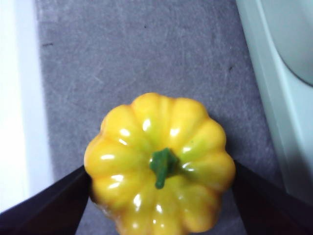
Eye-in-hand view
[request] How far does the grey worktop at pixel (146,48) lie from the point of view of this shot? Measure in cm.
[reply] 17.3 cm
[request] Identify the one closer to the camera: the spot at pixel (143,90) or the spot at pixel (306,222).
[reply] the spot at pixel (306,222)
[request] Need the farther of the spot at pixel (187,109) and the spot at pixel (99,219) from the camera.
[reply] the spot at pixel (99,219)
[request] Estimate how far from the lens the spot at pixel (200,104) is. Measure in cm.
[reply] 12.0 cm
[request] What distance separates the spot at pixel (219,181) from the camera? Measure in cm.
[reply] 10.5 cm
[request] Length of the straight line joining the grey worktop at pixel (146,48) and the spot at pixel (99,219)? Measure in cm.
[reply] 12.9 cm
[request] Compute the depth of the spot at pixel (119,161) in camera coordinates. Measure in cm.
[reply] 10.4 cm
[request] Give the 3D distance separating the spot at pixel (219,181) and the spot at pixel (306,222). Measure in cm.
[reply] 4.2 cm
